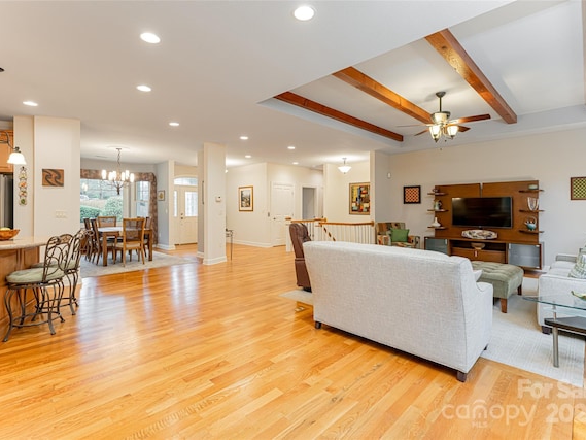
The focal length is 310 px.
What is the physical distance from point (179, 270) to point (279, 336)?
12.2 feet

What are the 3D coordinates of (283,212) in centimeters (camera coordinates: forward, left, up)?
(992, 30, 23)

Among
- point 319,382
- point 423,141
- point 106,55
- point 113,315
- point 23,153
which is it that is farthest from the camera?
point 423,141

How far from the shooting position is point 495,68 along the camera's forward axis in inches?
142

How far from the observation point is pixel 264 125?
5292 mm

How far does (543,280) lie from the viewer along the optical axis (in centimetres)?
299

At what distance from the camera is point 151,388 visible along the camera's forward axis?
83.3 inches

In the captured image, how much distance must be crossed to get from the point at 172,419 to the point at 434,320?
6.08 feet

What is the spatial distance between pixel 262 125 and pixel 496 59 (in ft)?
11.1

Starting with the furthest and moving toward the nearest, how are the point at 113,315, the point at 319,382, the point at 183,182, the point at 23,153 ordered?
the point at 183,182
the point at 23,153
the point at 113,315
the point at 319,382

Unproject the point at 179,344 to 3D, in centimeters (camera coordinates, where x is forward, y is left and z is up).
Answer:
(281, 104, -114)

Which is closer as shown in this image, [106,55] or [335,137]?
[106,55]

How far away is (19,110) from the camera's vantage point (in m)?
4.43

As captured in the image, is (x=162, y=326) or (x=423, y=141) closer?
(x=162, y=326)

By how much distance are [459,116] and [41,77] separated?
20.4ft

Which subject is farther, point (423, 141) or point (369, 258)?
point (423, 141)

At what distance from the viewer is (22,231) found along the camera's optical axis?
15.3 ft

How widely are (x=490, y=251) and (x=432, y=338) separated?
191 inches

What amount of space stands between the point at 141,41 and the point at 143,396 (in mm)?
2813

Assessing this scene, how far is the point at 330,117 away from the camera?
5.44 meters

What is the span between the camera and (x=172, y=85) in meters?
3.61

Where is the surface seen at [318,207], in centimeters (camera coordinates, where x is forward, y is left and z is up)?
(1165, -98, 47)

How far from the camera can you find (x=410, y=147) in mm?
7142
